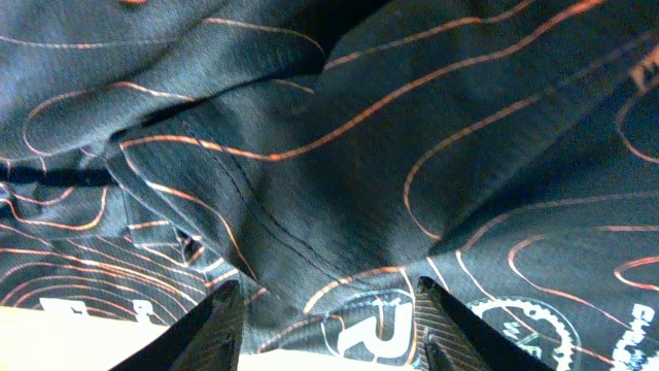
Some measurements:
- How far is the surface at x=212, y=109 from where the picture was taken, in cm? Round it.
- 10cm, roughly.
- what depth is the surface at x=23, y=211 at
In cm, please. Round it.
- Depth: 13cm.
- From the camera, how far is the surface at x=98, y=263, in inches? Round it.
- Roughly 6in from the viewpoint.
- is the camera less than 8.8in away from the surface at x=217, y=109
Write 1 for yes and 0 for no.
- 1
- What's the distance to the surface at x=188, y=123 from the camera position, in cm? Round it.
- Its depth is about 10cm.
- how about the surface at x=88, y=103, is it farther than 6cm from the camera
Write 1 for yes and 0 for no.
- 1
